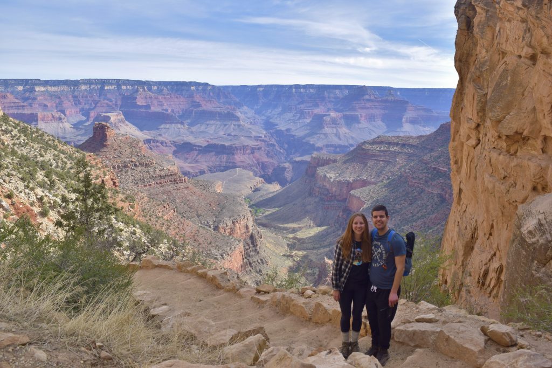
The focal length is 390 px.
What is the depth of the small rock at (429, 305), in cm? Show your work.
Endpoints: (417, 305), (437, 306)
Physical size ≈ 37.2 cm
Size in pixels = √((437 - 417)² + (306 - 305)²) = 20 px
Distance from the camera = focal length · physical size / size in pixels = 390 · 37.2 / 20 = 725.4 cm
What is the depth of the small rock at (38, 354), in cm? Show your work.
Endpoints: (28, 350), (47, 358)
Physical size ≈ 21.3 cm
Size in pixels = √((47 - 28)² + (358 - 350)²) = 21 px
Distance from the camera = focal length · physical size / size in pixels = 390 · 21.3 / 21 = 395.6 cm
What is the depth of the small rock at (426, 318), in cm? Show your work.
Endpoints: (414, 319), (438, 319)
Physical size ≈ 38.7 cm
Size in pixels = 438 - 414 = 24 px
Distance from the camera = focal length · physical size / size in pixels = 390 · 38.7 / 24 = 628.9 cm
